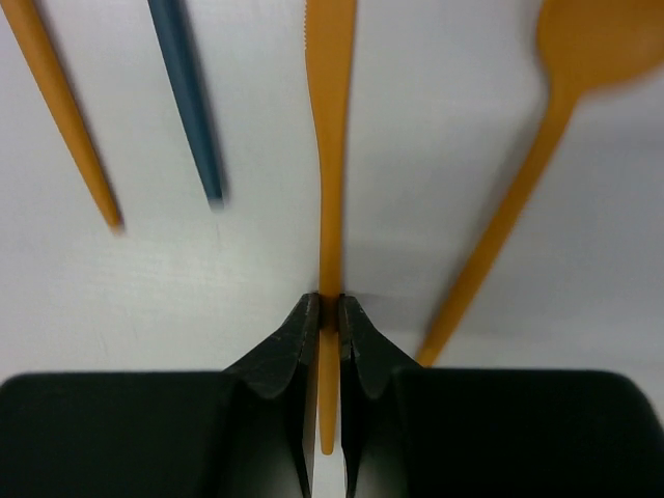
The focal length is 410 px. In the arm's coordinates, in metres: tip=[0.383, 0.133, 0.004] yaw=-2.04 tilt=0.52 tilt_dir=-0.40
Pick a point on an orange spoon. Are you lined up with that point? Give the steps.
Orange spoon: at (540, 156)
Going straight down, the gripper lands at: (328, 304)
Offset right in the picture ≈ 0.066 m
Offset up in the picture ≈ 0.054 m
Picture right, in the arm's axes = (cos(yaw), sin(yaw)) = (cos(-2.04), sin(-2.04)) = (-0.452, -0.892)
Picture up, in the arm's axes = (-sin(yaw), cos(yaw)) = (0.892, -0.452)
Move = offset right · picture right + offset up · picture up = 0.066 · (-0.452, -0.892) + 0.054 · (0.892, -0.452) = (0.018, -0.083) m
Goal = tip + move = (0.383, 0.133) + (0.018, -0.083) = (0.401, 0.050) m
Length of the move = √(0.018² + (-0.083)²) = 0.085 m
Lined up (within 0.02 m)? 0.085 ≥ 0.02, so no
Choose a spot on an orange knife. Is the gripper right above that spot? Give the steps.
Orange knife: at (332, 156)
Going straight down, the gripper lands at: (328, 304)
Offset right in the picture ≈ 0.002 m
Offset up in the picture ≈ 0.054 m
Picture right, in the arm's axes = (cos(yaw), sin(yaw)) = (cos(-2.04), sin(-2.04)) = (-0.452, -0.892)
Picture up, in the arm's axes = (-sin(yaw), cos(yaw)) = (0.892, -0.452)
Move = offset right · picture right + offset up · picture up = 0.002 · (-0.452, -0.892) + 0.054 · (0.892, -0.452) = (0.047, -0.026) m
Goal = tip + move = (0.383, 0.133) + (0.047, -0.026) = (0.430, 0.107) m
Length of the move = √(0.047² + (-0.026)²) = 0.054 m
Lined up (within 0.02 m)? 0.054 ≥ 0.02, so no
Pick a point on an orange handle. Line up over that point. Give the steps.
Orange handle: at (65, 114)
Going straight down, the gripper lands at: (328, 304)
Offset right in the picture ≈ -0.083 m
Offset up in the picture ≈ 0.068 m
Picture right, in the arm's axes = (cos(yaw), sin(yaw)) = (cos(-2.04), sin(-2.04)) = (-0.452, -0.892)
Picture up, in the arm's axes = (-sin(yaw), cos(yaw)) = (0.892, -0.452)
Move = offset right · picture right + offset up · picture up = -0.083 · (-0.452, -0.892) + 0.068 · (0.892, -0.452) = (0.098, 0.043) m
Goal = tip + move = (0.383, 0.133) + (0.098, 0.043) = (0.481, 0.176) m
Length of the move = √(0.098² + 0.043²) = 0.107 m
Lined up already (within 0.02 m)? 0.107 ≥ 0.02, so no
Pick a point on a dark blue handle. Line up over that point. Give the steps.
Dark blue handle: at (187, 92)
Going straight down, the gripper lands at: (328, 304)
Offset right in the picture ≈ -0.042 m
Offset up in the picture ≈ 0.074 m
Picture right, in the arm's axes = (cos(yaw), sin(yaw)) = (cos(-2.04), sin(-2.04)) = (-0.452, -0.892)
Picture up, in the arm's axes = (-sin(yaw), cos(yaw)) = (0.892, -0.452)
Move = offset right · picture right + offset up · picture up = -0.042 · (-0.452, -0.892) + 0.074 · (0.892, -0.452) = (0.085, 0.004) m
Goal = tip + move = (0.383, 0.133) + (0.085, 0.004) = (0.468, 0.137) m
Length of the move = √(0.085² + 0.004²) = 0.085 m
Lined up already (within 0.02 m)? 0.085 ≥ 0.02, so no
